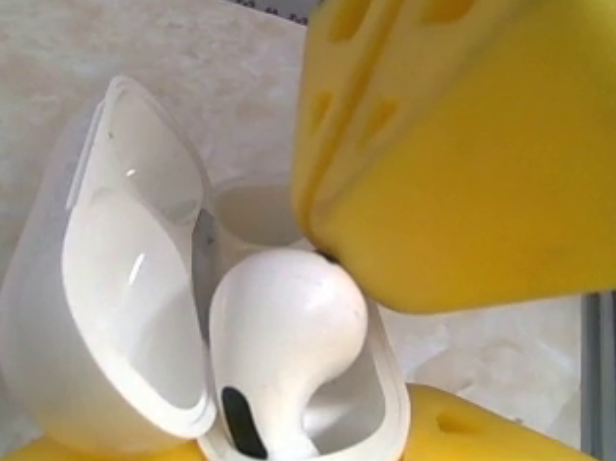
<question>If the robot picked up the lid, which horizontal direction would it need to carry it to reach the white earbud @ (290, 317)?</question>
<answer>right</answer>
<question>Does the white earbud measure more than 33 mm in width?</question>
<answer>No.</answer>
